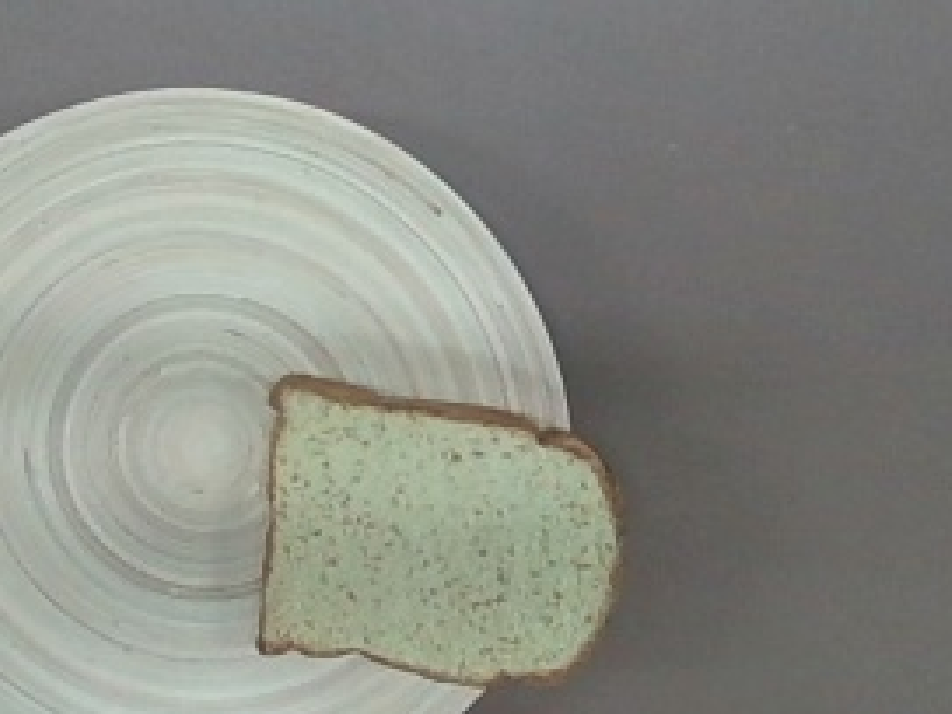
### Which side should I shove the crust from, left or right, so it slides out of the frame across the closer side edge?
right

### Suppose the crust moved straight down the image without any sideways drift. Would it end up in the right half of the frame?
no

### To centre the plate at (78,320) in a zoomed-in view, which direction should the image itself be dragged, right or left?
right

### To slide the plate at (78,320) away from the centre of the photo, which side of it should you push on, left or right?
right

